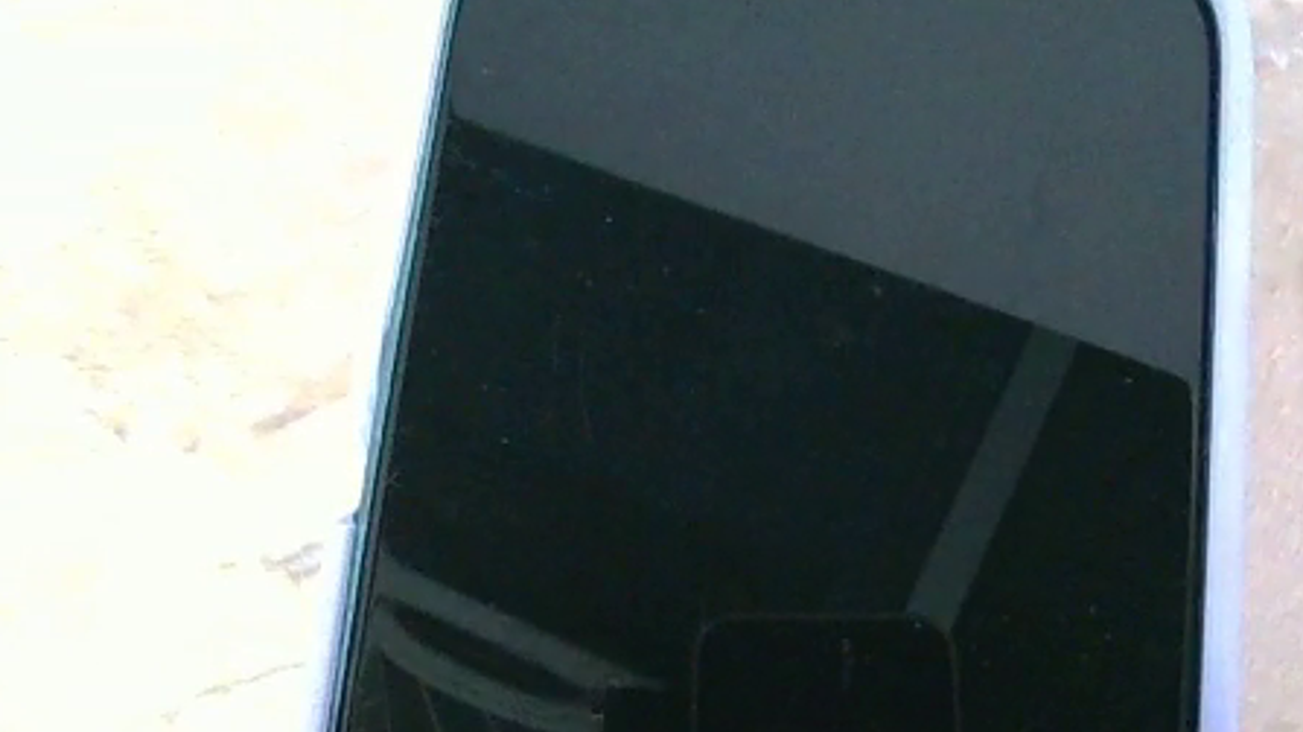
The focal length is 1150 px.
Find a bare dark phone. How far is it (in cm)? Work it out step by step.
Pixel: (808, 342)
Endpoints: (366, 565), (1202, 600)
Size in pixels = sqrt((1202 - 366)^2 + (600 - 565)^2) = 837 px
Real size ≈ 6.8 cm
Distance = focal length * real size / size in pixels = 1150 * 6.8 / 837 = 9.3 cm
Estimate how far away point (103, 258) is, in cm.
21.6
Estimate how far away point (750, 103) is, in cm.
10.1
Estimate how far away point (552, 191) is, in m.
0.10
